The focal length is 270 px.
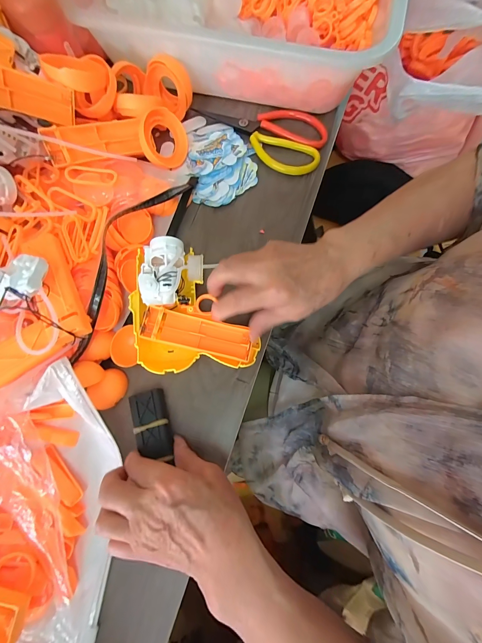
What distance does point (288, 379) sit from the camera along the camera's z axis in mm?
364

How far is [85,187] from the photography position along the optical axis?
289 mm

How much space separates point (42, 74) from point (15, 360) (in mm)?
281

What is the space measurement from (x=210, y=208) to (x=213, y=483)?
11.58 inches

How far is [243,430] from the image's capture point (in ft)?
1.192

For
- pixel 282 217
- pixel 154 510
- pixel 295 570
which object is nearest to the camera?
pixel 154 510

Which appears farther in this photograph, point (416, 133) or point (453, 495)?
point (416, 133)

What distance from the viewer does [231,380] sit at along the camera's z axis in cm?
29.1

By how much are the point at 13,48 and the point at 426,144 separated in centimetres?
64.6

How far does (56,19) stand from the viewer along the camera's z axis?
10.84 inches

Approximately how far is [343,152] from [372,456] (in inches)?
25.84

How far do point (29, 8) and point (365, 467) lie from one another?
1.646 feet

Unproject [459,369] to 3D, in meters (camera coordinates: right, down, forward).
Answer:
(0.136, 0.030, 0.169)

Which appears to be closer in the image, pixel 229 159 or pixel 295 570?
pixel 229 159

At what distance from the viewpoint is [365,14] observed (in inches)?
12.65

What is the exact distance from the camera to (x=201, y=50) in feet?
0.978

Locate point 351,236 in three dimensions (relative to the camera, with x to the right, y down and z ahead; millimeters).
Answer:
(102, -79, 252)

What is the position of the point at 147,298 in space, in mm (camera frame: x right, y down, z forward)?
(-95, -23, 277)

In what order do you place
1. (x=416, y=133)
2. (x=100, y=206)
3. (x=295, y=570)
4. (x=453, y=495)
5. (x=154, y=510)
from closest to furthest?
(x=453, y=495) → (x=154, y=510) → (x=100, y=206) → (x=416, y=133) → (x=295, y=570)

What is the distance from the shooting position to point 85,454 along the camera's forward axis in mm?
278

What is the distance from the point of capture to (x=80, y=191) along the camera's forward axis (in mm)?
287

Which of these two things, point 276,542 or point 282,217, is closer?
point 282,217

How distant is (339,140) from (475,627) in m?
0.722
